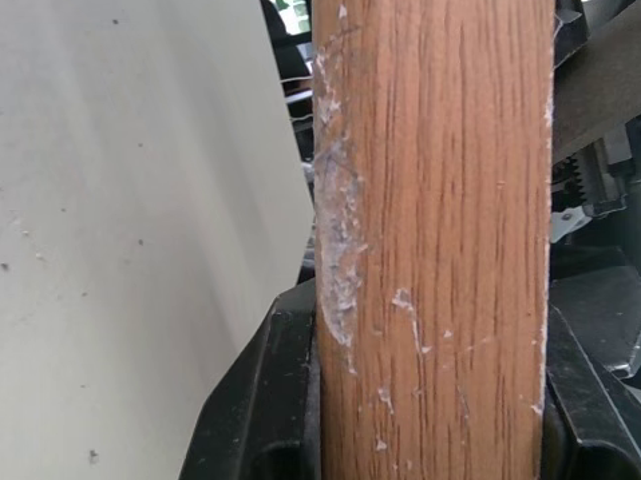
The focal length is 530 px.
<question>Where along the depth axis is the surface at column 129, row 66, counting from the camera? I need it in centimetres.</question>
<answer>24.3</answer>
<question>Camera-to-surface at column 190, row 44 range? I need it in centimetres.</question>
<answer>32.3</answer>
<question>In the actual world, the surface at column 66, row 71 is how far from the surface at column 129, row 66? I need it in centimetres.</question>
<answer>4.8</answer>
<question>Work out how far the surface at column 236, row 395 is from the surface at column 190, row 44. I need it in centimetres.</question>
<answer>29.9</answer>
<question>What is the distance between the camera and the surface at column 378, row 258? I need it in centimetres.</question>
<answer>5.8</answer>
